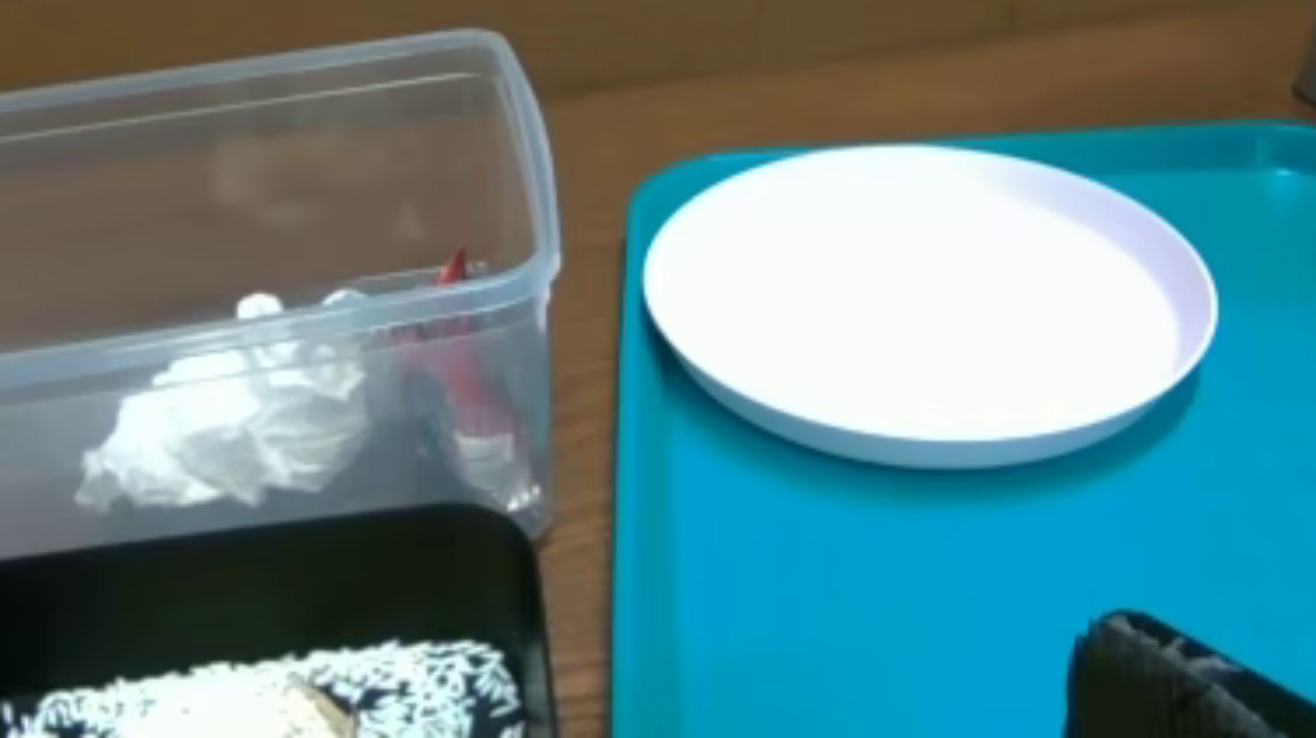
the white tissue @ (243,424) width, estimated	6.1 centimeters
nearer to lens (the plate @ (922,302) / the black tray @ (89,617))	the black tray
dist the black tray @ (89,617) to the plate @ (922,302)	28.8 centimeters
